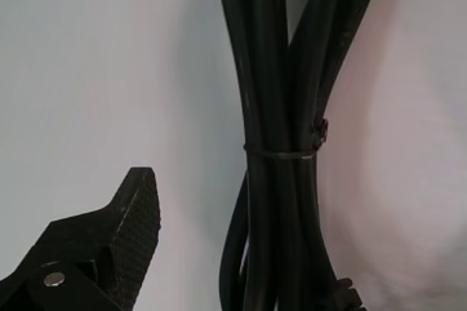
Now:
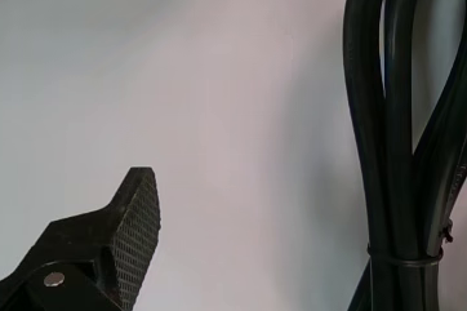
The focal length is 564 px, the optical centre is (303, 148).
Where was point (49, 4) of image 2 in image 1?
out of view
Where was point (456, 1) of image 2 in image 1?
out of view
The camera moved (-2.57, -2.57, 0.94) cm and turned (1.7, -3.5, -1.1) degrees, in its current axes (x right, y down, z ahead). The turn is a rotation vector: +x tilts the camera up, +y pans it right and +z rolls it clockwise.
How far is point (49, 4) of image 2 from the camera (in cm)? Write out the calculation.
Same point in image 1: out of view, so can't triangulate
Estimated depth: about 26.1 cm
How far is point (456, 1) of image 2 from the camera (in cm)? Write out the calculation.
Same point in image 1: out of view, so can't triangulate
Estimated depth: about 16.5 cm
